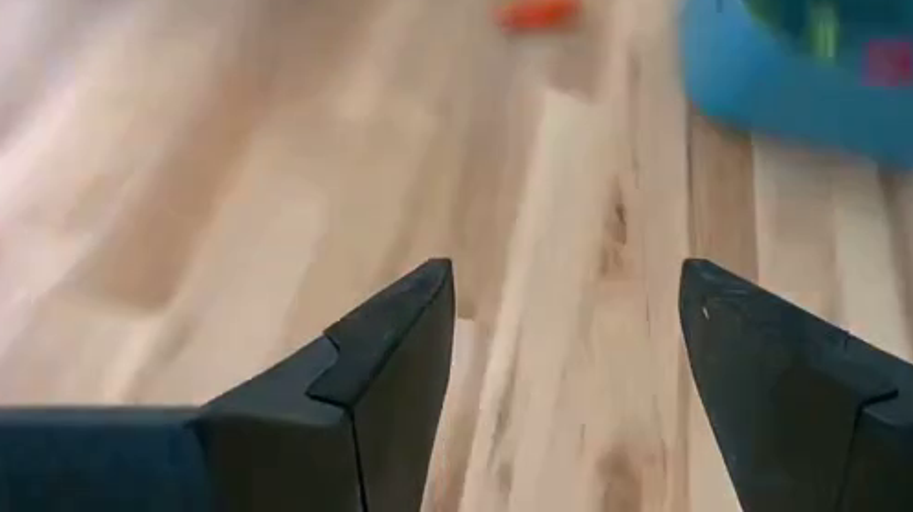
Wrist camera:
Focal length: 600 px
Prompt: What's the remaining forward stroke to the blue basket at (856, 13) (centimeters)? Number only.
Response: 34.0

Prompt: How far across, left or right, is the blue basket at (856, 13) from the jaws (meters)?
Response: right 0.228

